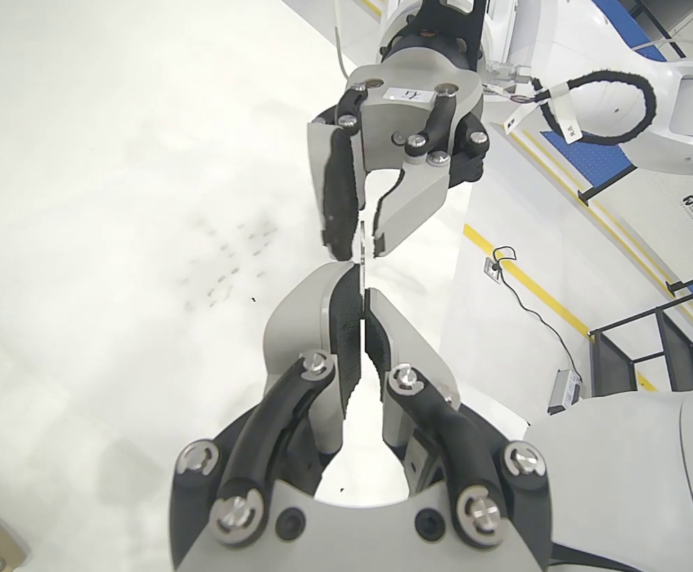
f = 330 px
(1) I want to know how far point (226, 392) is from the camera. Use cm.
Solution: It's 26.2 centimetres away.
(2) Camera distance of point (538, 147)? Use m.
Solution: Close to 3.021 metres.
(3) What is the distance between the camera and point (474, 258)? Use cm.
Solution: Depth: 180.8 centimetres.
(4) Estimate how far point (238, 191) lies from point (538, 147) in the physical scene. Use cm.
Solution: approx 351.5 centimetres
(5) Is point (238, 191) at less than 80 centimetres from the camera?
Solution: Yes
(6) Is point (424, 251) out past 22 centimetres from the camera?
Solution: Yes
